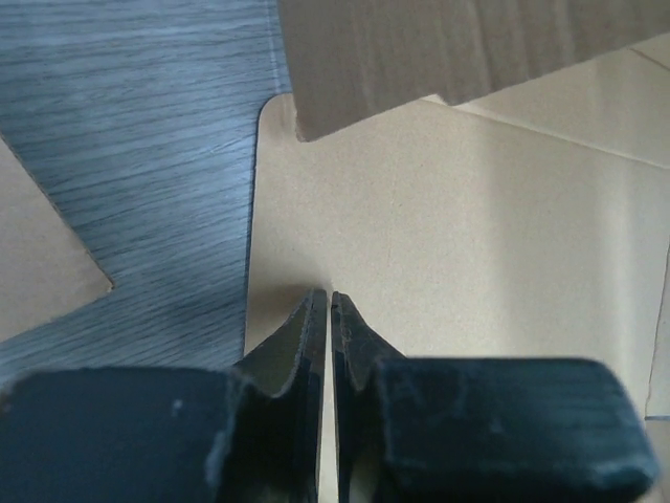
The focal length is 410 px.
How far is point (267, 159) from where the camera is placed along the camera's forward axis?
0.456 ft

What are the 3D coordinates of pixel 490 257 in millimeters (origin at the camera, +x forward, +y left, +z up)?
(199, -75, -2)

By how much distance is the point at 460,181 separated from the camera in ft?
0.60

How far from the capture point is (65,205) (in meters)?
0.11

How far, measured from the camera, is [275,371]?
79 millimetres

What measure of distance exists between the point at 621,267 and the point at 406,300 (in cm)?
17.8

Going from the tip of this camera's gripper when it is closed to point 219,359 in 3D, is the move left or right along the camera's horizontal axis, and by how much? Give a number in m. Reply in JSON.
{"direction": "left", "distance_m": 0.036}

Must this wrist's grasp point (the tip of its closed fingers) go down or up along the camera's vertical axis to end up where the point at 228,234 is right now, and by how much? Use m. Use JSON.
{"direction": "up", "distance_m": 0.025}

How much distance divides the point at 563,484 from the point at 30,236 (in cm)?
10.1

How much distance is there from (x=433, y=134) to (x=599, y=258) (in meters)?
0.15

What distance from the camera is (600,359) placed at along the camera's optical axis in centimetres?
26.6

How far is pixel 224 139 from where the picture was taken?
0.13m

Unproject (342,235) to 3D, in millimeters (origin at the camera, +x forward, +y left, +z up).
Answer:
(157, -3, 7)

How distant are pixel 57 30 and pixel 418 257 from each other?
143 mm

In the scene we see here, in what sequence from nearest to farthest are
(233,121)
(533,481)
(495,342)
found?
(533,481) → (233,121) → (495,342)

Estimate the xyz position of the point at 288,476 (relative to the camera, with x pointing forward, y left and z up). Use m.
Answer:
(0.065, 0.008, -0.036)

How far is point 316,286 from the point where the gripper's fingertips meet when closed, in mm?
9

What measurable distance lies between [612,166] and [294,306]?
21.7 cm

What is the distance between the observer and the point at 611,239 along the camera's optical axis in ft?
0.83

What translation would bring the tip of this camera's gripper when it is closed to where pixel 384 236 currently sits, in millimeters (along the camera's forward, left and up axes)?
(18, -23, 25)

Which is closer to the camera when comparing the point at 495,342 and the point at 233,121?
the point at 233,121

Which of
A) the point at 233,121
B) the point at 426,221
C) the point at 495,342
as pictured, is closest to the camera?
the point at 233,121

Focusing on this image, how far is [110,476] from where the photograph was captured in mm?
29

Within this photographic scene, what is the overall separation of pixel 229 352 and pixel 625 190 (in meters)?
0.26

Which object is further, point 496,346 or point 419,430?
point 496,346

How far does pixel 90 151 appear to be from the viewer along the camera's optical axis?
11.4 cm

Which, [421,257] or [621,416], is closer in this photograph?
[621,416]
